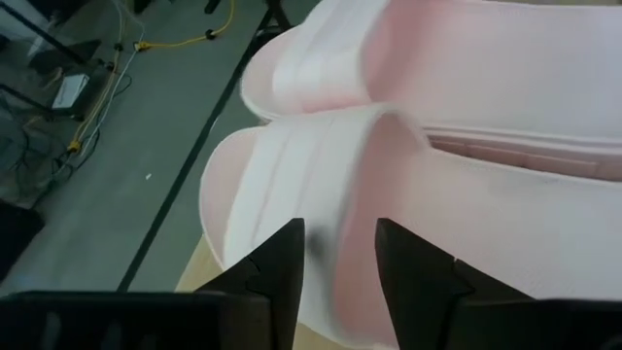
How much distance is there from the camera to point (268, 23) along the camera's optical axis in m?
2.027

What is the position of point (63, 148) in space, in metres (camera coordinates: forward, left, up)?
(2.420, 1.944, 0.237)

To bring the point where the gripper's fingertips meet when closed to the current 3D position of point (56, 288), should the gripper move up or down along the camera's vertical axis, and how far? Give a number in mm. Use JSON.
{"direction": "down", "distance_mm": 607}

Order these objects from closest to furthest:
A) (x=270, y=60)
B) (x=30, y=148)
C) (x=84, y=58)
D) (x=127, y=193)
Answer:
(x=270, y=60) < (x=127, y=193) < (x=30, y=148) < (x=84, y=58)

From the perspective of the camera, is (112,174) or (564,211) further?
(112,174)

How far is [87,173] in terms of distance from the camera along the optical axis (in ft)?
7.093

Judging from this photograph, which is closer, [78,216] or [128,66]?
[78,216]

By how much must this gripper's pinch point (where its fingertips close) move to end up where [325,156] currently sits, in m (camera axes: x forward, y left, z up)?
(0.009, 0.006, 0.028)

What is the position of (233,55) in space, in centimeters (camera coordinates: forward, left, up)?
(203.1, 52.0, 79.5)

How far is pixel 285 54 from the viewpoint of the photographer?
0.188m

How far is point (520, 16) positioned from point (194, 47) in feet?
8.251

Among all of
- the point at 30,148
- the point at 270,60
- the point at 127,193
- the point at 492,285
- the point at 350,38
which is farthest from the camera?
the point at 30,148

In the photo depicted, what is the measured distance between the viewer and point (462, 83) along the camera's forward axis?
150 mm

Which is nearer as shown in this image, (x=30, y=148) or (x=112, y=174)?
(x=112, y=174)

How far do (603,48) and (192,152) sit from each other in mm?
1840

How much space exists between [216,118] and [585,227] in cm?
188.5

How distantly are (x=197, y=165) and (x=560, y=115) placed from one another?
69.12 inches

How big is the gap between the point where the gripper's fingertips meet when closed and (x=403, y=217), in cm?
4.2

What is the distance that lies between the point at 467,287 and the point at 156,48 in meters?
3.016

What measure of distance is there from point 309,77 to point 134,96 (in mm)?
2633

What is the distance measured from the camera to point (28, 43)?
11.157ft

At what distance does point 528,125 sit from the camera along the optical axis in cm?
13.0

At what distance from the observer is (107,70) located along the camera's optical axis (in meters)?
2.671

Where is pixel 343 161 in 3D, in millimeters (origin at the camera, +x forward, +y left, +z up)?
(111, -10, 6)

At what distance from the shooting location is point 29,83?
3.047 meters

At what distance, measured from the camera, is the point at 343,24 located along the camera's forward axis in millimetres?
157

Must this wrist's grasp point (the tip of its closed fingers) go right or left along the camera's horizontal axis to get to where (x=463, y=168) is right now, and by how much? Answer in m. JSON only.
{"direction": "right", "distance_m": 0.055}
